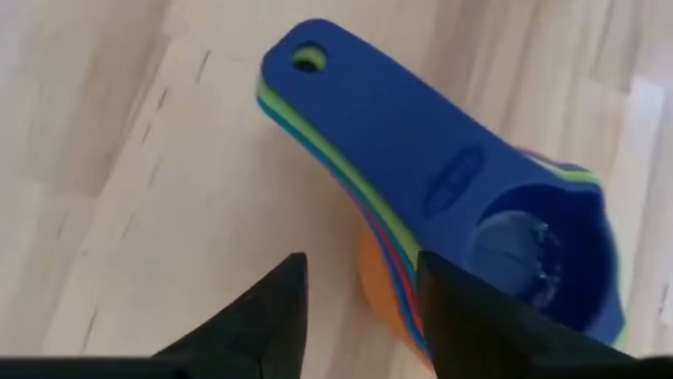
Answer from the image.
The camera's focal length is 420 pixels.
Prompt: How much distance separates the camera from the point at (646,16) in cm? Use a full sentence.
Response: In this image, the depth of the point at (646,16) is roughly 23.8 centimetres.

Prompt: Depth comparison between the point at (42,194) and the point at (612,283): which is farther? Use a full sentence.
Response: Of the point at (42,194) and the point at (612,283), the more remote from the camera is the point at (42,194).

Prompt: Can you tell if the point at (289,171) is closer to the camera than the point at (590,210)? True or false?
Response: false

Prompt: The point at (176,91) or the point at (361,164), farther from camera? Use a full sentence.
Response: Between the point at (176,91) and the point at (361,164), the greater distance from the camera belongs to the point at (176,91).

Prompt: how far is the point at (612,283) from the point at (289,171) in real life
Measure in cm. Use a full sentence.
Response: The actual distance between the point at (289,171) and the point at (612,283) is close to 12.3 centimetres.

